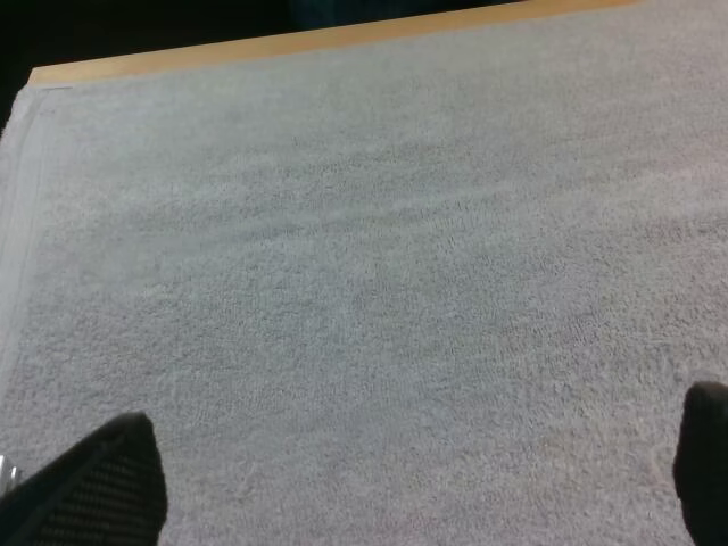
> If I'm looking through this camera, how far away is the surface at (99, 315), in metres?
0.427 m, roughly.
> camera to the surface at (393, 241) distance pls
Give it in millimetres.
The depth is 449 mm.
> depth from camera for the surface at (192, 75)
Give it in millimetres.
Estimated at 633 mm.
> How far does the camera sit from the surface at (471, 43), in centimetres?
I'd estimate 63.0 cm.
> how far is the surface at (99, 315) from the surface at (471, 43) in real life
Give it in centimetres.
40.3 cm
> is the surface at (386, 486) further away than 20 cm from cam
yes
